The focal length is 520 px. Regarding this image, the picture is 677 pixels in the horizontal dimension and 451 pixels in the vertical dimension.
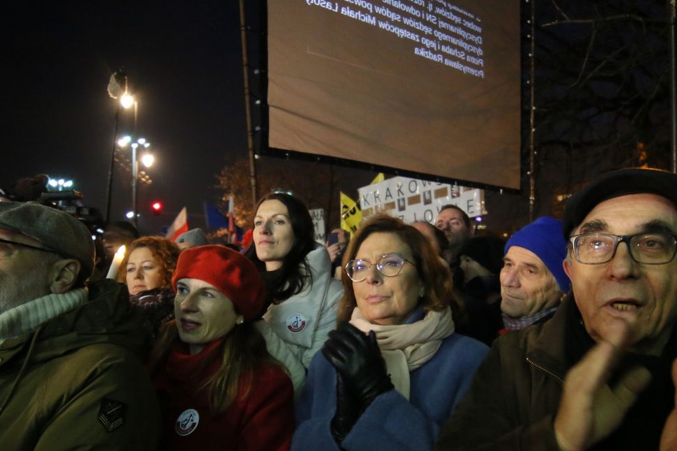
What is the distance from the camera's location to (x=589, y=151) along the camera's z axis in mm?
11038

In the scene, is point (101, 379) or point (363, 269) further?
point (363, 269)

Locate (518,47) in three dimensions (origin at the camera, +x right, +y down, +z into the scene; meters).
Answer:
(2.18, -2.12, 6.34)

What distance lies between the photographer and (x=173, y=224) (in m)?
8.79

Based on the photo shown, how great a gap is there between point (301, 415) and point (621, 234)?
4.88 feet

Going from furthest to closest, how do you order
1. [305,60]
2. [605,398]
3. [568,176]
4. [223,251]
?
[568,176] → [305,60] → [223,251] → [605,398]

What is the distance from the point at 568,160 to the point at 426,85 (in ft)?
24.0

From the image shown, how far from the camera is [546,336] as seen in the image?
4.68 feet

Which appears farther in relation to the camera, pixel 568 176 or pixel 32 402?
pixel 568 176

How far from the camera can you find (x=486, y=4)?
6042mm

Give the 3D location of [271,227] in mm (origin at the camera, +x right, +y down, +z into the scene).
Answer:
(-441, 28, 3615)

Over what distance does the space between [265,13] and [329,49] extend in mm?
590

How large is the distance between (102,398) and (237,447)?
1.90 ft

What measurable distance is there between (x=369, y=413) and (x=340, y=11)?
3.67m

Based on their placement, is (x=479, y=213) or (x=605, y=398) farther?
(x=479, y=213)

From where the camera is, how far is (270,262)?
360 cm

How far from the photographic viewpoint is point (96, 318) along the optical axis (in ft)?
6.53

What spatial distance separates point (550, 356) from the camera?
1352mm

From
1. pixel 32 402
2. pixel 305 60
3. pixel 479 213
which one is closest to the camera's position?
pixel 32 402

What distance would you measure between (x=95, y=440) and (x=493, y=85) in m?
5.48

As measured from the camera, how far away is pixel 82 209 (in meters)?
3.79

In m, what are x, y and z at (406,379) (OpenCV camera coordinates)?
(0.28, 0.62, 2.02)

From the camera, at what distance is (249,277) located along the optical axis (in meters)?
2.72
